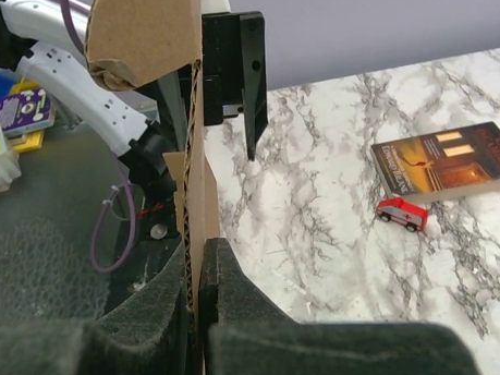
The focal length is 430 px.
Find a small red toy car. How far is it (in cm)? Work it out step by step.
Position in the image: (398, 209)
Opposite edges: (378, 203), (425, 222)
Size in pixels = √((425 - 378)² + (222 - 203)²) = 51 px
Physical size ≈ 6.9 cm
Depth = focal length · physical size / size in pixels = 430 · 6.9 / 51 = 58.2 cm
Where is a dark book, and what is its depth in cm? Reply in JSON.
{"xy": [467, 160], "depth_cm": 64.8}
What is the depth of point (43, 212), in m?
0.830
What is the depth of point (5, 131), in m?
0.950
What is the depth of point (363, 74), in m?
0.862
